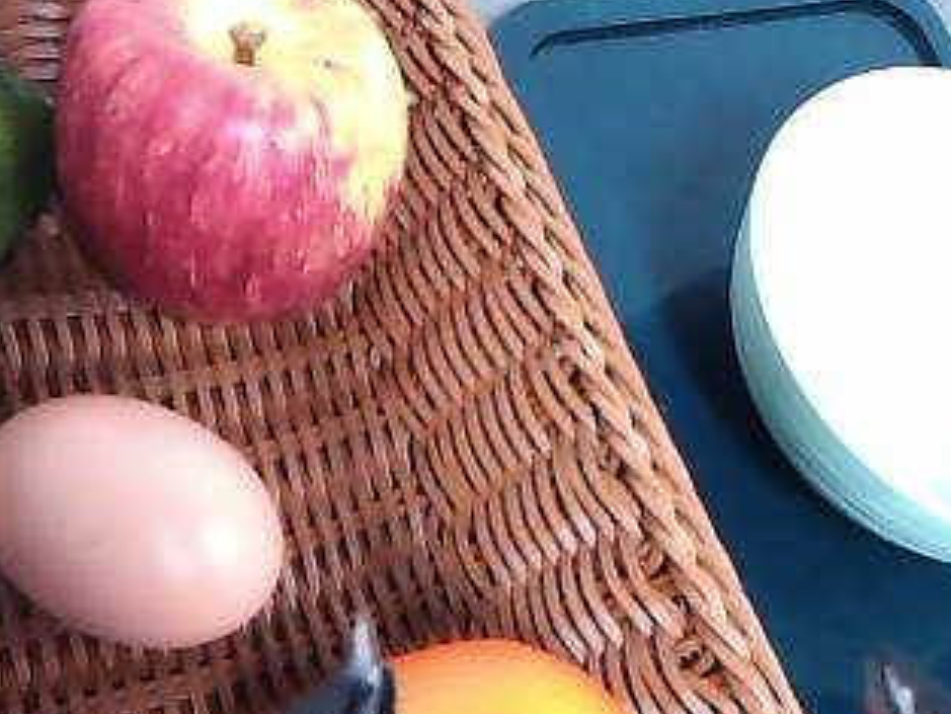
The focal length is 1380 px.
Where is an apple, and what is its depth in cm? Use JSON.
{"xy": [232, 95], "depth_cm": 26.6}
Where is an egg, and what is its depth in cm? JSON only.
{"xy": [120, 508], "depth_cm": 25.3}
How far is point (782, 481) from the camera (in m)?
0.368
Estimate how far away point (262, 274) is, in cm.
28.3
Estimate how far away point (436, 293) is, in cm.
31.9
